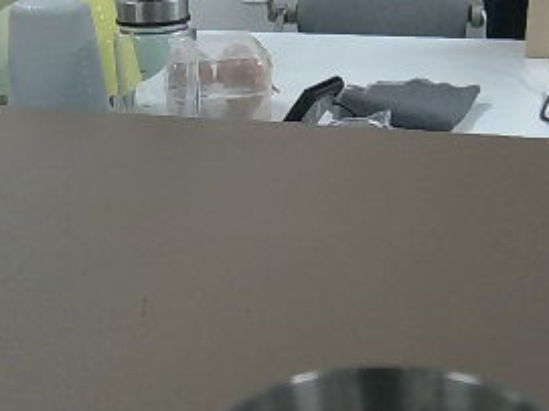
Does point 511,209 sit beyond the 80cm mark from the camera?
Options: Yes | No
No

What is the distance between the camera and point 53,337?
Options: 24.6cm | 17.1cm | 35.5cm | 51.2cm
35.5cm

Depth to point 331,53, please.
Options: 77.3cm | 117.1cm
117.1cm

